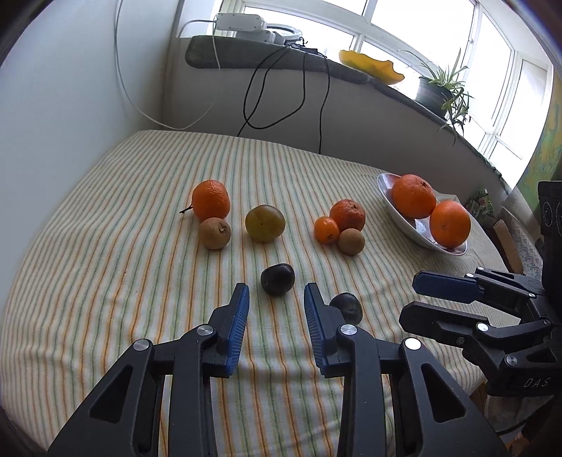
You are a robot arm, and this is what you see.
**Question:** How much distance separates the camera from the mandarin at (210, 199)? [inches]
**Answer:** Around 6.8 in

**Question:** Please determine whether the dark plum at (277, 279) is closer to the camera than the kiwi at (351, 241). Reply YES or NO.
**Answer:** YES

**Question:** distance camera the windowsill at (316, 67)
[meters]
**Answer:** Around 0.367 m

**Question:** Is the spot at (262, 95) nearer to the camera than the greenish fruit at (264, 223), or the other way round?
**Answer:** The greenish fruit at (264, 223)

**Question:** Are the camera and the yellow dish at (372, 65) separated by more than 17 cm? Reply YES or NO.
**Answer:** YES

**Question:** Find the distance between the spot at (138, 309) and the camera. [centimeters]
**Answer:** Around 11.5 cm

